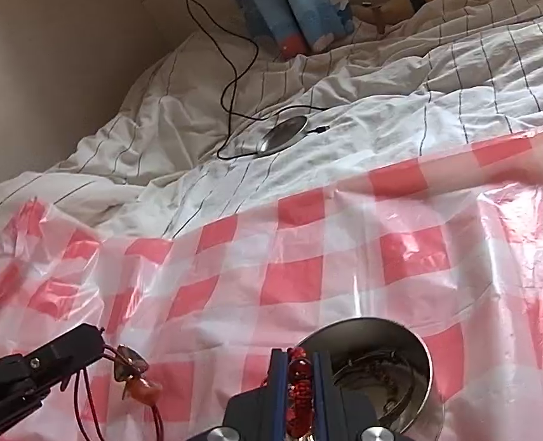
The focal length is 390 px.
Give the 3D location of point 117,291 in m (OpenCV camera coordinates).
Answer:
(-0.194, 0.084, 0.458)

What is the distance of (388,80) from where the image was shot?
2.074 feet

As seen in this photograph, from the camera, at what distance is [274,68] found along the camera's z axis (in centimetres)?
81.5

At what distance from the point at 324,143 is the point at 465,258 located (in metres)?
0.321

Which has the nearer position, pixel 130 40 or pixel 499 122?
pixel 499 122

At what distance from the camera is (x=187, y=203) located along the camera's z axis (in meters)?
0.618

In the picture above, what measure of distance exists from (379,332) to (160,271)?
32.8cm

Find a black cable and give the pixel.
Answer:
[231, 89]

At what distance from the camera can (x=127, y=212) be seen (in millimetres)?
625

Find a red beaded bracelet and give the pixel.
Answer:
[299, 389]

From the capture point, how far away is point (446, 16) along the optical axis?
0.665m

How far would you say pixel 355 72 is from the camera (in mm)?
711

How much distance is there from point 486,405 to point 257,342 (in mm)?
188

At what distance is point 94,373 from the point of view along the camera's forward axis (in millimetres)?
385

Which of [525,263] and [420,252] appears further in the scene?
[420,252]

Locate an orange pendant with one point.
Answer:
(137, 389)

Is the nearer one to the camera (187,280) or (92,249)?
(187,280)

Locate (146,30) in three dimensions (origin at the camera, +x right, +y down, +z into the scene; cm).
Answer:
(-40.7, -62.0, 111.1)

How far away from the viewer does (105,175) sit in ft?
2.144

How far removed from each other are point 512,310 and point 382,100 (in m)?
0.461

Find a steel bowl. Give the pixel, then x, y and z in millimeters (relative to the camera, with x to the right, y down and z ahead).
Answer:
(378, 372), at (70, 99, 235)

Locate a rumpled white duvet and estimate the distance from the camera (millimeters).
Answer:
[489,64], 509 millimeters
